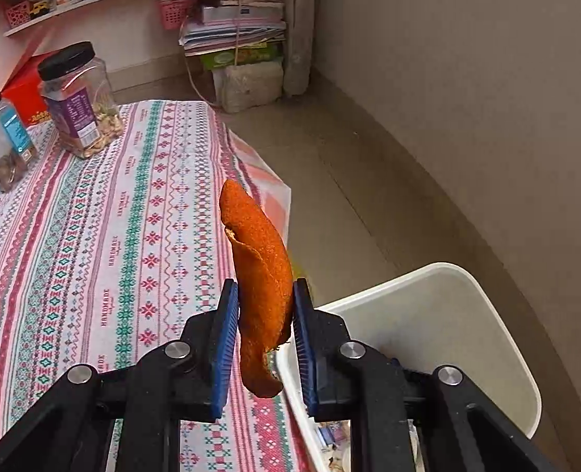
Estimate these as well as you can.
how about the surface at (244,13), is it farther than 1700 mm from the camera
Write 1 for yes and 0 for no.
0
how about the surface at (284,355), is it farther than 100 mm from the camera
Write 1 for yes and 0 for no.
1
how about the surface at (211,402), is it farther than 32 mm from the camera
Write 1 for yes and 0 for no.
1
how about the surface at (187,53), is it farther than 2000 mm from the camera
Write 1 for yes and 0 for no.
0
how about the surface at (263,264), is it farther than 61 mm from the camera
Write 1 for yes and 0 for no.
1
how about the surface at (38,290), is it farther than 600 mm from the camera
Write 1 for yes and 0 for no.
0
